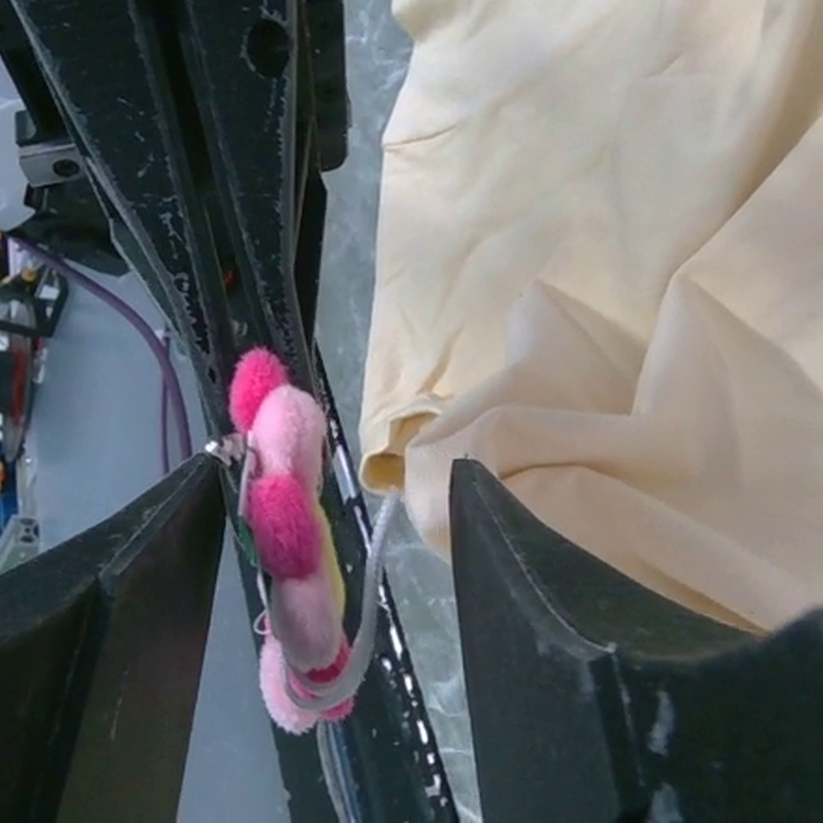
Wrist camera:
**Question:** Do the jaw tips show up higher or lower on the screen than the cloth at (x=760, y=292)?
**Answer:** The jaw tips are lower in the photo.

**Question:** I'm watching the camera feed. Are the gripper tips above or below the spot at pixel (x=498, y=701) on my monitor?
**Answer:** In the frame, the gripper tips are above the spot at pixel (x=498, y=701).

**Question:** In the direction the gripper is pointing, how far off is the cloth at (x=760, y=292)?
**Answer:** Roughly 9.7 cm.

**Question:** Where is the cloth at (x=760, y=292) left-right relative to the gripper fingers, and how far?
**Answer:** About 12.7 cm right.

